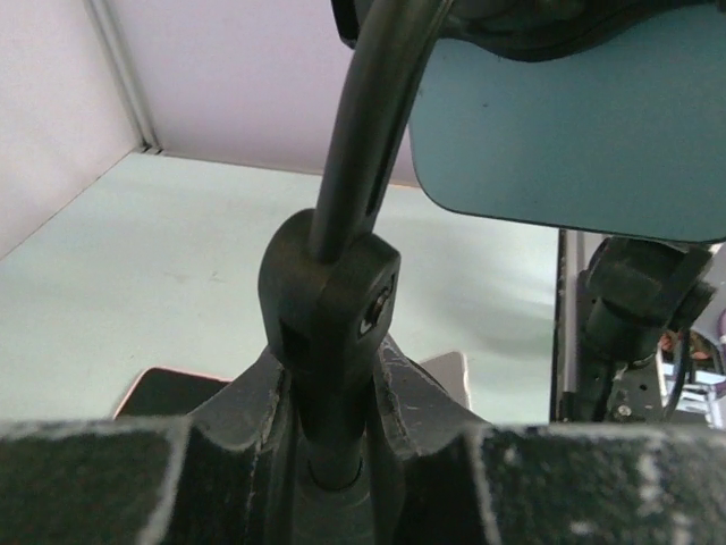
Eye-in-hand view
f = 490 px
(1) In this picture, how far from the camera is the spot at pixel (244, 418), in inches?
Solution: 3.0 inches or so.
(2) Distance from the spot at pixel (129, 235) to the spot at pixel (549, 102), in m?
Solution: ~0.680 meters
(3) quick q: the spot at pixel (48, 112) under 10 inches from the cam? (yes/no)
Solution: No
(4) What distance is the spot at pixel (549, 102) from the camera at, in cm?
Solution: Approximately 9.1 centimeters.
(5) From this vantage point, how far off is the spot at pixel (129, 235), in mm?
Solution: Close to 667 millimeters.
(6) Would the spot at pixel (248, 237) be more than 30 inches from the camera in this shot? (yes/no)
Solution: No
